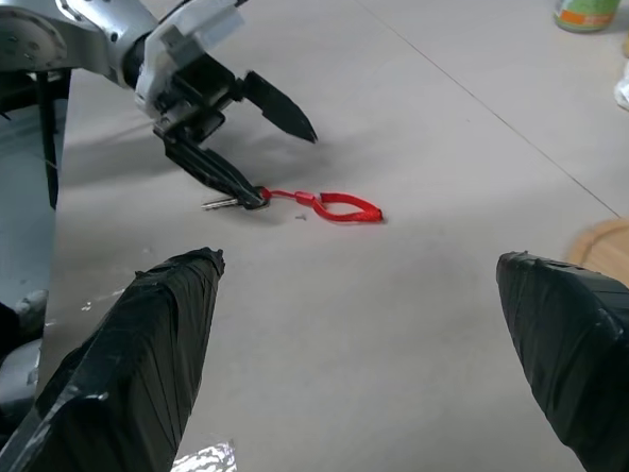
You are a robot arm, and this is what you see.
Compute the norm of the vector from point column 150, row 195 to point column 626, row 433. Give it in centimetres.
32.6 centimetres.

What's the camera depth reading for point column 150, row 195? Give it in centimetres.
32.9 centimetres.

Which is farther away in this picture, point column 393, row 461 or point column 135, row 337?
Point column 393, row 461.

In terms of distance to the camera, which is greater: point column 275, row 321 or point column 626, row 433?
Point column 275, row 321.

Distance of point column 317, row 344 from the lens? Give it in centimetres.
24.0 centimetres.

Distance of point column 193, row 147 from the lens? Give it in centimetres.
29.3 centimetres.

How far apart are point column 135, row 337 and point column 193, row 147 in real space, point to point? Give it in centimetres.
25.1 centimetres.

